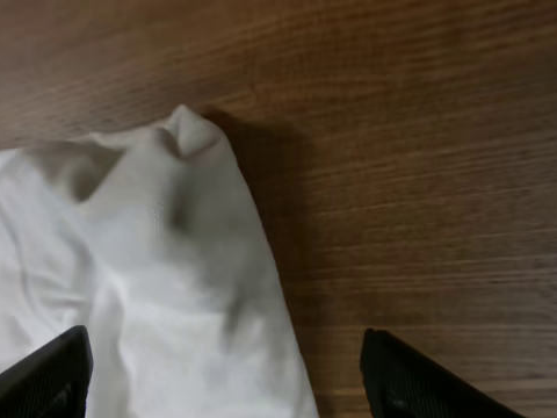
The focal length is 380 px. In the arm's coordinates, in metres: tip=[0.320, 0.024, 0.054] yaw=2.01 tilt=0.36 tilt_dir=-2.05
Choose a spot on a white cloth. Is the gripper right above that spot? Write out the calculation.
White cloth: pixel (22, 233)
Going straight down, the gripper lands at: (265, 277)
Error right in the picture: about -0.112 m
Error up in the picture: about 0.012 m
Picture right, in the arm's axes = (cos(yaw), sin(yaw)) = (cos(2.01), sin(2.01)) = (-0.425, 0.905)
Picture up, in the arm's axes = (-sin(yaw), cos(yaw)) = (-0.905, -0.425)
Move = error right * picture right + error up * picture up = -0.112 * (-0.425, 0.905) + 0.012 * (-0.905, -0.425) = (0.037, -0.106) m
Target = tip + move = (0.320, 0.024) + (0.037, -0.106) = (0.357, -0.082) m
Length of the move = sqrt(0.037^2 + (-0.106)^2) = 0.112 m
Lined up (within 0.02 m)? 0.112 >= 0.02, so no
